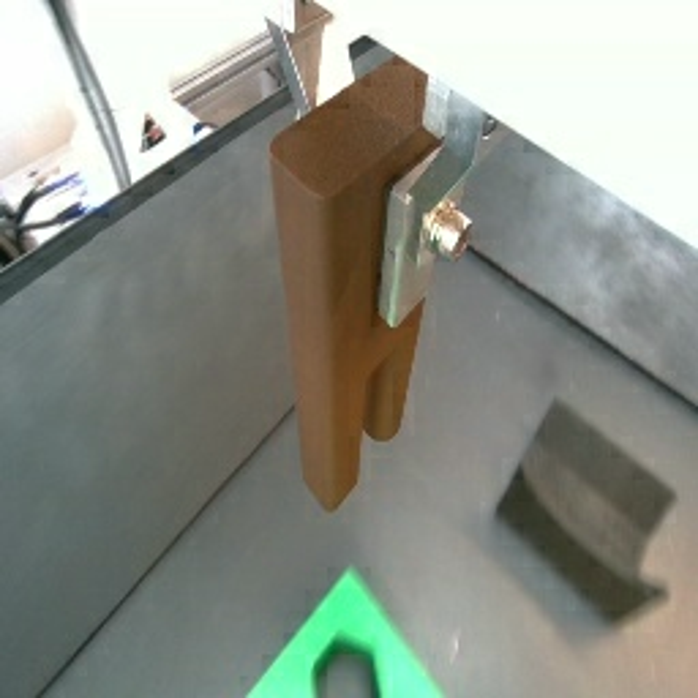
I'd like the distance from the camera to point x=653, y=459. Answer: 44.0 centimetres
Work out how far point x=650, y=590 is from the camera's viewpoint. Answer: 31.7 centimetres
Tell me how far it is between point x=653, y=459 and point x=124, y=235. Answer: 54.5 centimetres
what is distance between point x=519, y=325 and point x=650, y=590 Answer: 26.3 centimetres
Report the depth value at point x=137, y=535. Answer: 38.0 centimetres
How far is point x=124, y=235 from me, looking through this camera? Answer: 37.3 centimetres
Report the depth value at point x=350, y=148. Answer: 11.4 centimetres
